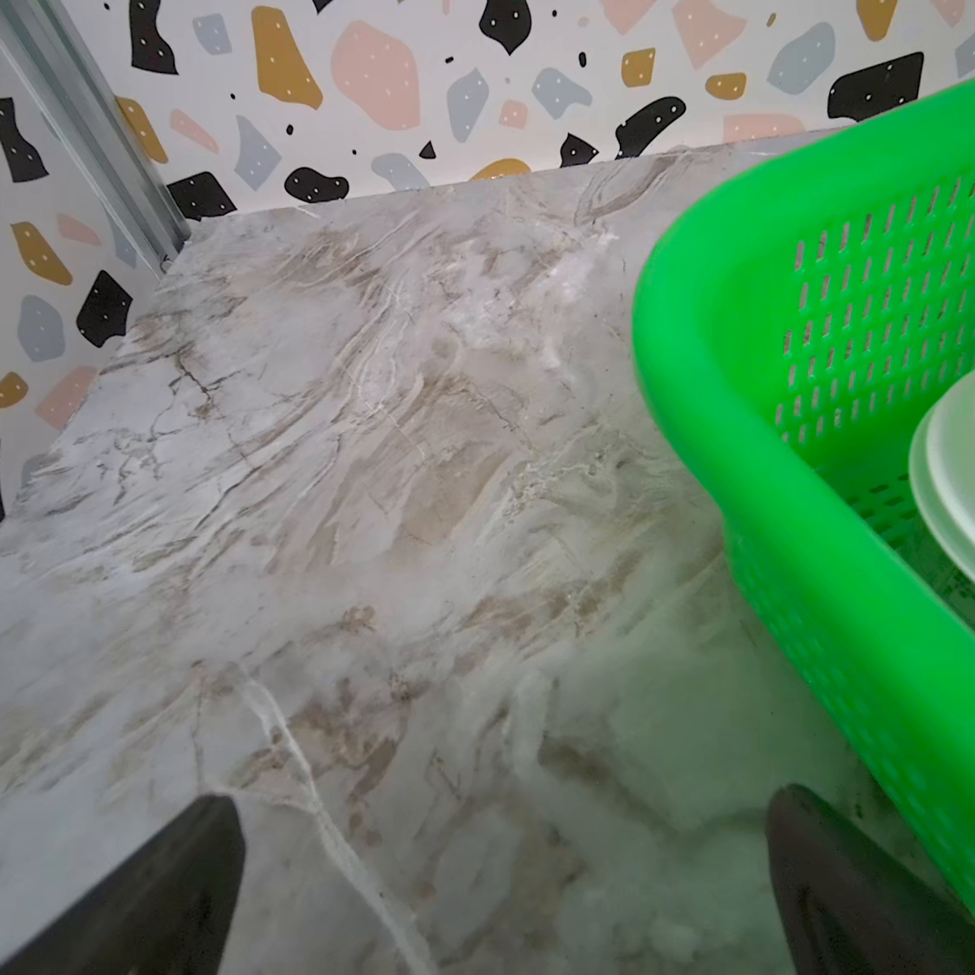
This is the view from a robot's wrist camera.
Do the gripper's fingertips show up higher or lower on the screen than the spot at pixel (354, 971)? higher
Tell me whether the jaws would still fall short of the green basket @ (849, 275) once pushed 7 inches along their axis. nope
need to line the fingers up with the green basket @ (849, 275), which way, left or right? right
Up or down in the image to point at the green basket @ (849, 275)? up
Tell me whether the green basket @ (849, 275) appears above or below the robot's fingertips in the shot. above
